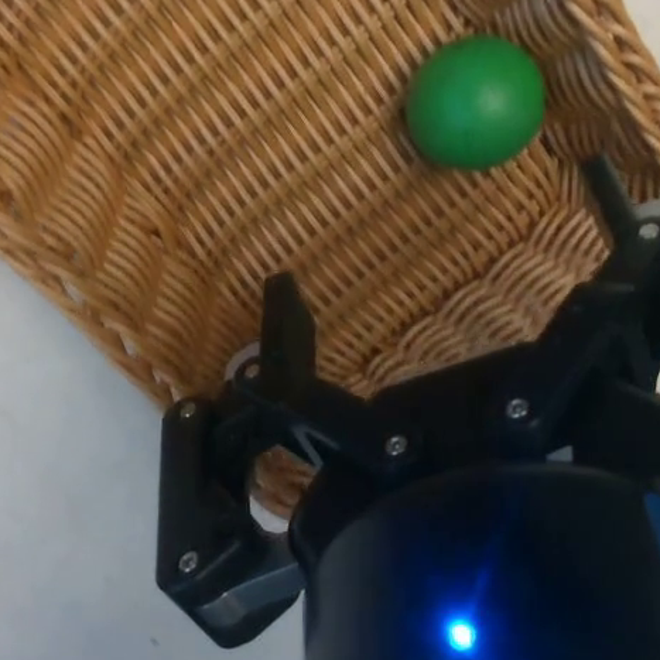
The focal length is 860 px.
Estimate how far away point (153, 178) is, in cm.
30.9
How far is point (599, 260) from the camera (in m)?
0.315
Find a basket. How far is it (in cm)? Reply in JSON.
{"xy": [156, 154], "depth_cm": 30.5}
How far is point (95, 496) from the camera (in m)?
0.378
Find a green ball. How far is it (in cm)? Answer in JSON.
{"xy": [476, 95], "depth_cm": 28.2}
